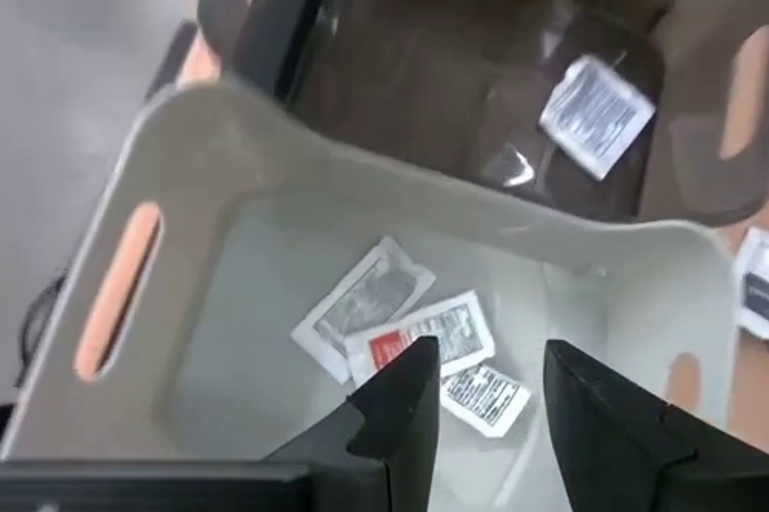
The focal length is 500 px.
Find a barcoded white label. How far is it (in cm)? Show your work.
Location: (599, 113)
Edge pixels: (557, 86), (629, 144)
Span in the image = √((629 - 557)² + (144 - 86)²) = 92 px
Real span ≈ 4.6 cm
Depth = focal length × real span / span in the image = 500 × 4.6 / 92 = 25.0 cm
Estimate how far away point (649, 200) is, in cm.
24.3
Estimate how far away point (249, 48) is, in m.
0.178
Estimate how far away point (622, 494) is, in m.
0.071
